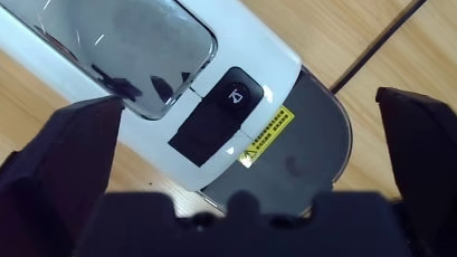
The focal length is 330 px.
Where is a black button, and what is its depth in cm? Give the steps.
Position in the image: (236, 95)
Opposite edges: (219, 96), (249, 96)
Size in pixels = 249 - 219 = 30 px
Actual size: about 1.4 cm
Distance = focal length * actual size / size in pixels = 330 * 1.4 / 30 = 15.4 cm
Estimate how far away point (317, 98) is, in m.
0.208
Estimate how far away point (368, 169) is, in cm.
39.9
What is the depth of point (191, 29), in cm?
14.7
